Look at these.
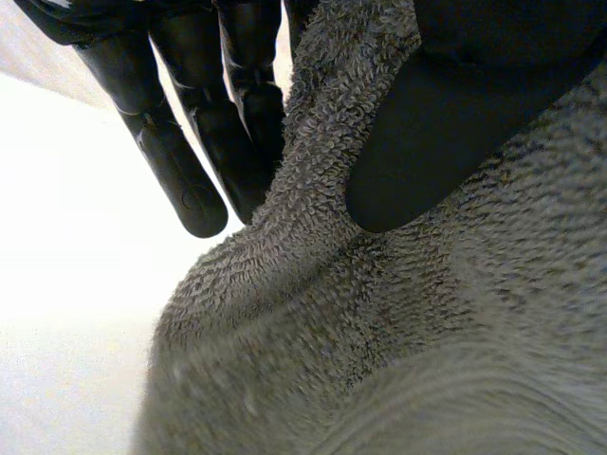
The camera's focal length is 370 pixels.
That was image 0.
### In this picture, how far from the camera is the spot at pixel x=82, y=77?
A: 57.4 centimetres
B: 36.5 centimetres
A: 57.4 centimetres

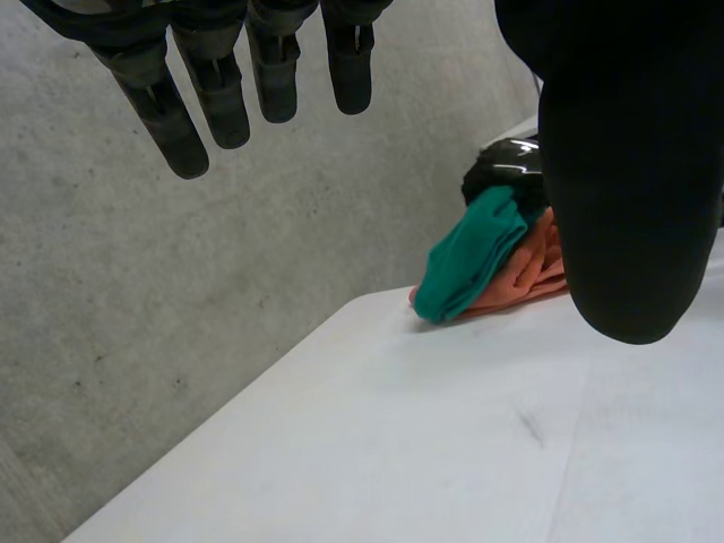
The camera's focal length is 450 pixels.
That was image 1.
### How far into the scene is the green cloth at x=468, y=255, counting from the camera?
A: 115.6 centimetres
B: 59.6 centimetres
B: 59.6 centimetres

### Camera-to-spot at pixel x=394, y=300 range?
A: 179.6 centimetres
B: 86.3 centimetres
B: 86.3 centimetres

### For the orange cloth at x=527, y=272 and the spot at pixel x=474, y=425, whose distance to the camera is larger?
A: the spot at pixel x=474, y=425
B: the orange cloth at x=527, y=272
B: the orange cloth at x=527, y=272

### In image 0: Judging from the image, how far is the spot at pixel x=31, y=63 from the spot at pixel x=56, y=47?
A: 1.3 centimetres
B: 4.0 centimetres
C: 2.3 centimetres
B: 4.0 centimetres

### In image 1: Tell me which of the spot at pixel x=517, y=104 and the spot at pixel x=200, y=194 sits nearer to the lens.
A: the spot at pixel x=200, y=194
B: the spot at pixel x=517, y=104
A: the spot at pixel x=200, y=194

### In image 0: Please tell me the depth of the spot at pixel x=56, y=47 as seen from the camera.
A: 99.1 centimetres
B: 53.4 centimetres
B: 53.4 centimetres

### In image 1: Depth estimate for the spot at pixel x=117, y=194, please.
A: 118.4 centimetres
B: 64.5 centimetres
B: 64.5 centimetres

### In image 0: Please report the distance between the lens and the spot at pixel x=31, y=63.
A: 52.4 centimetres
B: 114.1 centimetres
A: 52.4 centimetres

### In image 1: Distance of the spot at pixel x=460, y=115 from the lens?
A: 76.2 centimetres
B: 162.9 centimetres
B: 162.9 centimetres

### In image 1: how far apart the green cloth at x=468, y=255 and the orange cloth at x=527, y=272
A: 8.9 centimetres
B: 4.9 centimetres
A: 8.9 centimetres

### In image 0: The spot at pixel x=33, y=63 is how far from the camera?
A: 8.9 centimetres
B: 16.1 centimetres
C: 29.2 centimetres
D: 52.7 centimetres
D: 52.7 centimetres

